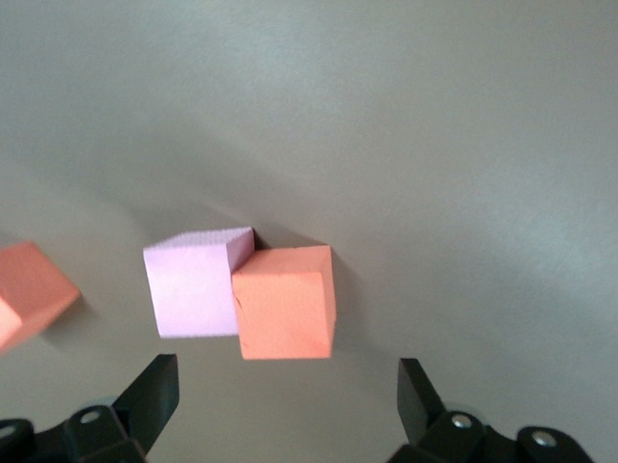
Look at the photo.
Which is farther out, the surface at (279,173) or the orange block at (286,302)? The surface at (279,173)
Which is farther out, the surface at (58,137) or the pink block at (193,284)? The surface at (58,137)
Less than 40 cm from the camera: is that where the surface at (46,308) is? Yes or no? Yes
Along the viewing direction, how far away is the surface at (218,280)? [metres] Approximately 0.245 m
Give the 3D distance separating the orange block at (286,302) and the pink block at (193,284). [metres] Approximately 0.063 m
